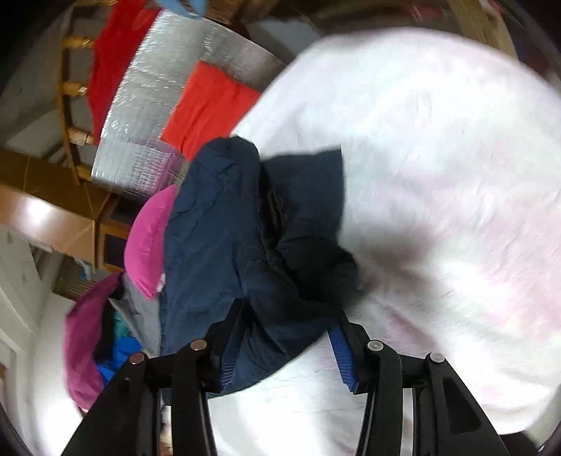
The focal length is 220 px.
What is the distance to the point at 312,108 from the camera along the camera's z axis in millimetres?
286

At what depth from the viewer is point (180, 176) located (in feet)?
3.277

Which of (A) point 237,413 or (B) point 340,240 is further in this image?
(A) point 237,413

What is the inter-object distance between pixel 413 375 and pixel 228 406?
0.947ft

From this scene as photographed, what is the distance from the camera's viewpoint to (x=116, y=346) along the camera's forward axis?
0.674m

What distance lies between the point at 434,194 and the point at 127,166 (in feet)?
3.949

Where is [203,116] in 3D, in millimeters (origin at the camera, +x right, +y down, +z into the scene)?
(-304, -493, 668)

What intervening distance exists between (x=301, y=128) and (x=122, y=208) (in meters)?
1.115

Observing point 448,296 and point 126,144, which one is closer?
point 448,296

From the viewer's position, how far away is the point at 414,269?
12.6 centimetres

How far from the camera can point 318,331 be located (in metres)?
0.111

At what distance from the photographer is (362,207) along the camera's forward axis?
0.175 meters

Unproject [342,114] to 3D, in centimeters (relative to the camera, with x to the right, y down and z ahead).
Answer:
(7.4, -16.7, 22.8)

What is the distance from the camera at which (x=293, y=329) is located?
11.3cm

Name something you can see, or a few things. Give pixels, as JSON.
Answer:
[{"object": "crumpled navy garment", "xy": [224, 225]}]

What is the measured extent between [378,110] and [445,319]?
0.211 metres

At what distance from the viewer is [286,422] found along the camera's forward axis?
0.167 metres

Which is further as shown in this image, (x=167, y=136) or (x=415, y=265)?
(x=167, y=136)
